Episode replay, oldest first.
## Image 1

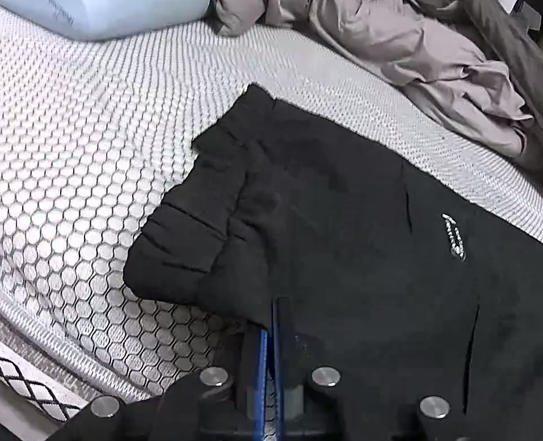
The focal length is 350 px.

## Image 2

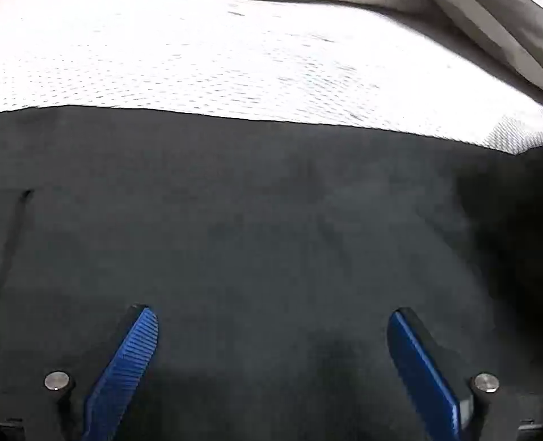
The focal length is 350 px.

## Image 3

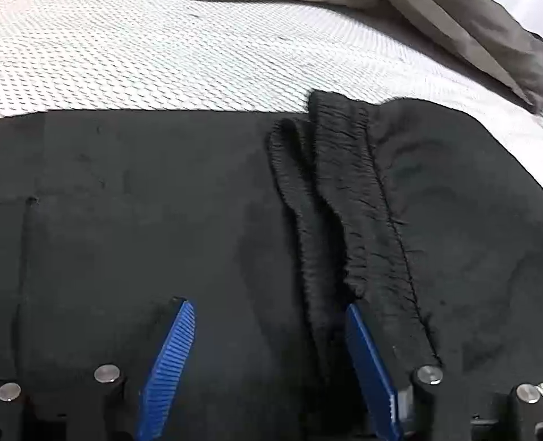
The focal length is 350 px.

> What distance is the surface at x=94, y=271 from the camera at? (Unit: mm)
153 mm
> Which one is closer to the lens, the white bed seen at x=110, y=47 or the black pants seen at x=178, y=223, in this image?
the black pants
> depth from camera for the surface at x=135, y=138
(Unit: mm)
217 mm
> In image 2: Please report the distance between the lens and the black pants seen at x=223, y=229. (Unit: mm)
176 mm
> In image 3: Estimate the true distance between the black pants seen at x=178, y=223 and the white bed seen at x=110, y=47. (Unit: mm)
254 mm
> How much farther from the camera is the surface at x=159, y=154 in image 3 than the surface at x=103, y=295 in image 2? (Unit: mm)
73 mm
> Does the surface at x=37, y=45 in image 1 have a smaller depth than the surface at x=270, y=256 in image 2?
no
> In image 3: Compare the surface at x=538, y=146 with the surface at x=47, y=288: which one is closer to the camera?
the surface at x=47, y=288
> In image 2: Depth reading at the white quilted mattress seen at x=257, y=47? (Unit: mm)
344 mm
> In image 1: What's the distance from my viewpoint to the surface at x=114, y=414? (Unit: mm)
66 mm
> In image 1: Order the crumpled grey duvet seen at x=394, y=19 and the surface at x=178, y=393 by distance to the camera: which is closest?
the surface at x=178, y=393
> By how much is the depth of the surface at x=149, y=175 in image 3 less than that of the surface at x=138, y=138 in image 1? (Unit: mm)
94 mm
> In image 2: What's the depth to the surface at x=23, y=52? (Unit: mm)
265 mm
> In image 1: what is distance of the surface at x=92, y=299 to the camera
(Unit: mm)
175 mm
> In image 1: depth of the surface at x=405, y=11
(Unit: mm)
808 mm
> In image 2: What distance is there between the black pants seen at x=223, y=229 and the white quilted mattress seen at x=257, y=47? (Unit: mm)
255 mm
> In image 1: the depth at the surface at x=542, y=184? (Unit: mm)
783 mm
